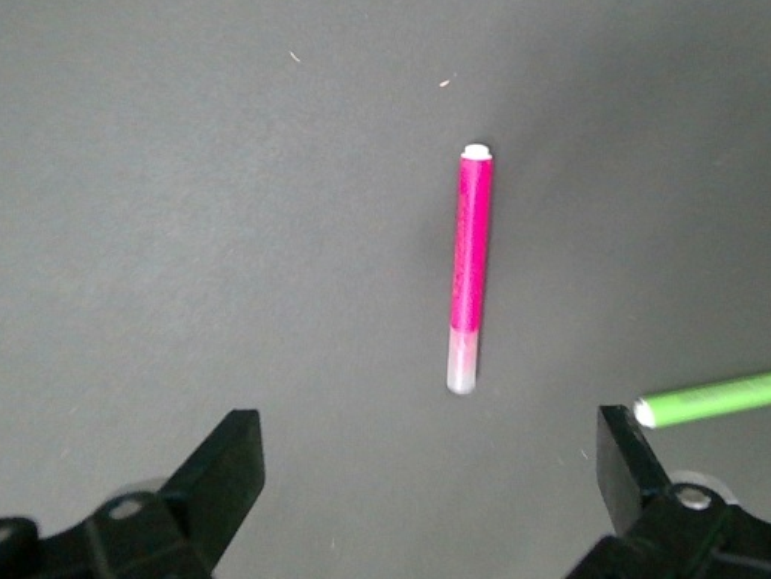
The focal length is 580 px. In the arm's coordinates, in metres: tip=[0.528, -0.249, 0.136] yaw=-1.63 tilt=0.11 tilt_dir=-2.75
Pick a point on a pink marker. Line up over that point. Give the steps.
Pink marker: pixel (470, 267)
Spot straight below the gripper: (436, 289)
Gap right in the picture: about 0.018 m
Gap up in the picture: about 0.013 m
Picture right, in the arm's axes = (cos(yaw), sin(yaw)) = (cos(-1.63), sin(-1.63)) = (-0.059, -0.998)
Picture up, in the arm's axes = (-sin(yaw), cos(yaw)) = (0.998, -0.059)
Move = gap right * picture right + gap up * picture up = 0.018 * (-0.059, -0.998) + 0.013 * (0.998, -0.059) = (0.012, -0.019) m
Goal = tip + move = (0.528, -0.249) + (0.012, -0.019) = (0.540, -0.268) m
Distance to move = sqrt(0.012^2 + (-0.019)^2) = 0.022 m
Lined up before the move (within 0.02 m)? 0.022 >= 0.02, so no
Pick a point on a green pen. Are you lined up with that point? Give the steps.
Green pen: pixel (749, 390)
Spot straight below the gripper: (436, 289)
Gap right in the picture: about 0.177 m
Gap up in the picture: about -0.066 m
Picture right, in the arm's axes = (cos(yaw), sin(yaw)) = (cos(-1.63), sin(-1.63)) = (-0.059, -0.998)
Picture up, in the arm's axes = (-sin(yaw), cos(yaw)) = (0.998, -0.059)
Move = gap right * picture right + gap up * picture up = 0.177 * (-0.059, -0.998) + (-0.066) * (0.998, -0.059) = (-0.076, -0.173) m
Goal = tip + move = (0.528, -0.249) + (-0.076, -0.173) = (0.452, -0.422) m
Distance to move = sqrt((-0.076)^2 + (-0.173)^2) = 0.189 m
Lined up (within 0.02 m)? 0.189 >= 0.02, so no
